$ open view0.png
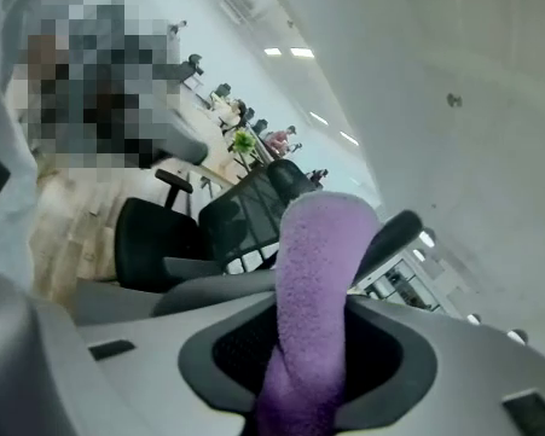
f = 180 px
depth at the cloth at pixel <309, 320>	0.08 metres
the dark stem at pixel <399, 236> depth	0.18 metres
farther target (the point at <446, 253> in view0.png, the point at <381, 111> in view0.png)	the point at <446, 253> in view0.png
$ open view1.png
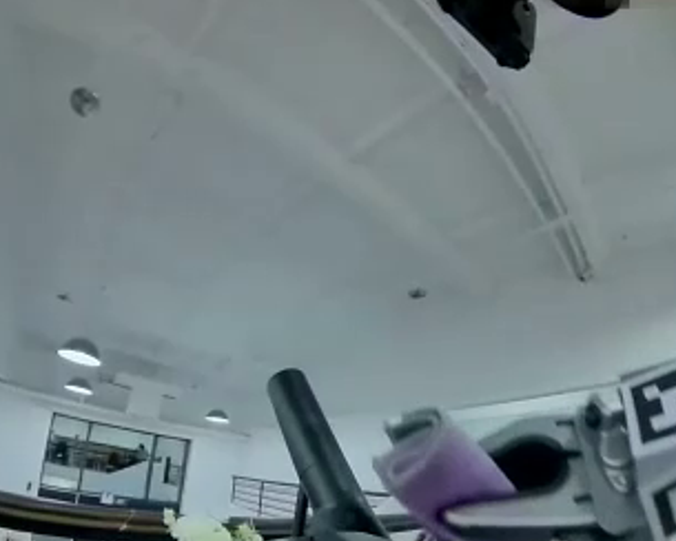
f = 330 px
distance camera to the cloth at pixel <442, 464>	0.17 metres
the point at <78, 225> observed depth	2.88 metres
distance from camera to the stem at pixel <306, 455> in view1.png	0.25 metres
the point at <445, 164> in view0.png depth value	2.18 metres
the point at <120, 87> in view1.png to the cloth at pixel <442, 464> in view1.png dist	2.86 metres
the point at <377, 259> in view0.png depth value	0.17 metres
